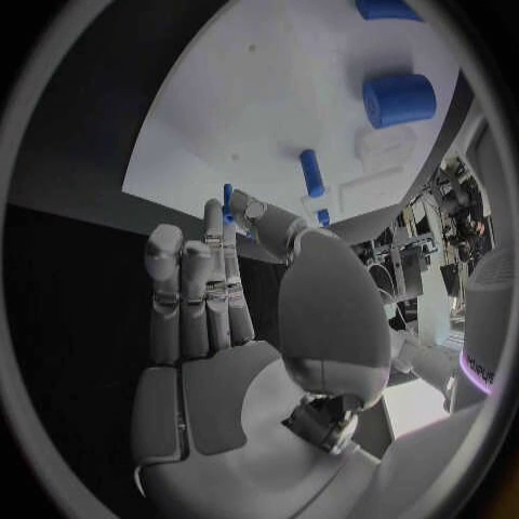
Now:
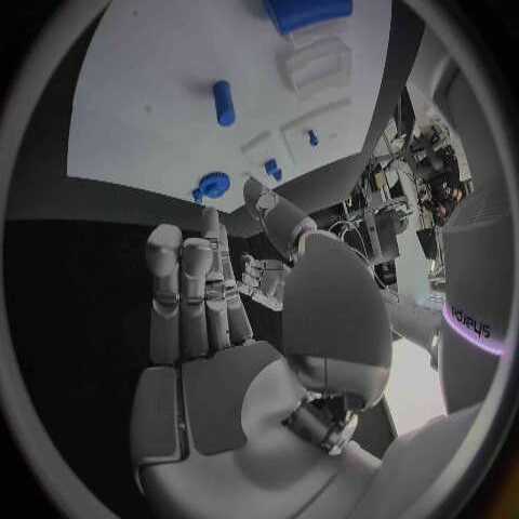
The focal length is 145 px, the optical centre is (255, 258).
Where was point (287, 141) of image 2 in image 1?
[342, 196]
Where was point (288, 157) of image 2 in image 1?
[338, 207]
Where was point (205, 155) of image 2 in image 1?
[269, 199]
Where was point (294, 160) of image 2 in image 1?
[342, 209]
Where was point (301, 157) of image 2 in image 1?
[349, 207]
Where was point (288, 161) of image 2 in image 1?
[337, 210]
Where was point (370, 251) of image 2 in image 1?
[394, 287]
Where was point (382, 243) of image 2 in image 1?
[406, 280]
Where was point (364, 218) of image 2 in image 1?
[391, 254]
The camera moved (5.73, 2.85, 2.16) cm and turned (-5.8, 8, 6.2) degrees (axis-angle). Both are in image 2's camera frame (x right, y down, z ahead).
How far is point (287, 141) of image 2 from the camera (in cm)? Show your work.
Match in image 1: (342, 196)
Lens distortion: too large to triangulate
Depth by eye ≈ 19.7 cm
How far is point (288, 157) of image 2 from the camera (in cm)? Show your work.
Match in image 1: (338, 207)
Lens distortion: too large to triangulate
Depth by eye ≈ 24.2 cm
